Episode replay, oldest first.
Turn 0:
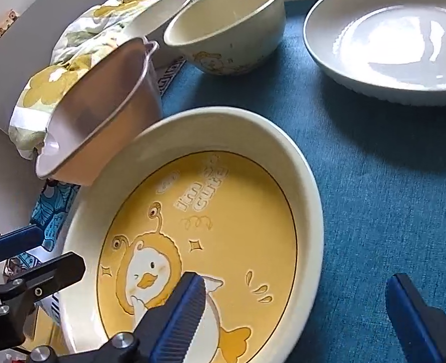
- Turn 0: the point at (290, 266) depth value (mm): 139
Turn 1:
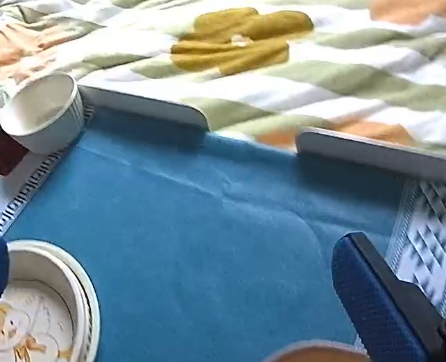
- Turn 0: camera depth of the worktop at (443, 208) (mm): 120
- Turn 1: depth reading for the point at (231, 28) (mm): 832
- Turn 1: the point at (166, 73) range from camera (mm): 807
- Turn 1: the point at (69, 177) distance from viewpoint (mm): 454
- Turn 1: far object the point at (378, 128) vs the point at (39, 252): point at (378, 128)
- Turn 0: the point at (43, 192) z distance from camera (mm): 314
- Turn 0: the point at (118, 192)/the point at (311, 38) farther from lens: point at (118, 192)
